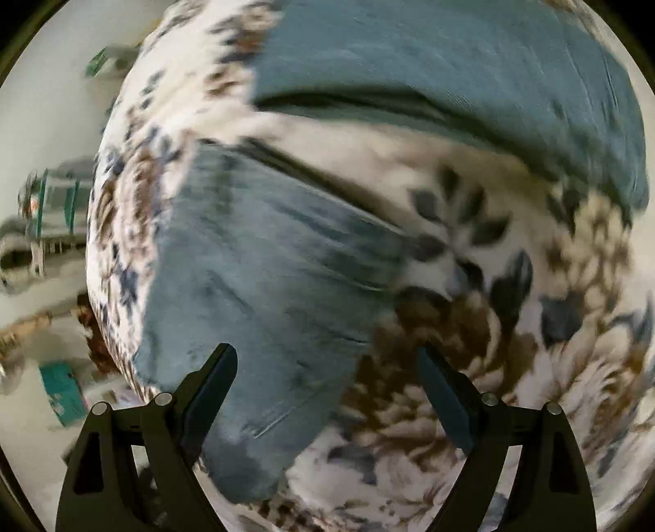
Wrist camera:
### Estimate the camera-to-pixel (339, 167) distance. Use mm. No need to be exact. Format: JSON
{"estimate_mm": 162}

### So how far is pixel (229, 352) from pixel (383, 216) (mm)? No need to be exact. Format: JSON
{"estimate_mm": 122}

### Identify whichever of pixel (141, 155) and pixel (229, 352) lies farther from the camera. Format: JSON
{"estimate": "pixel (141, 155)"}

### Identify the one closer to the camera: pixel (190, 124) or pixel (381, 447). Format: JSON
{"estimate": "pixel (381, 447)"}

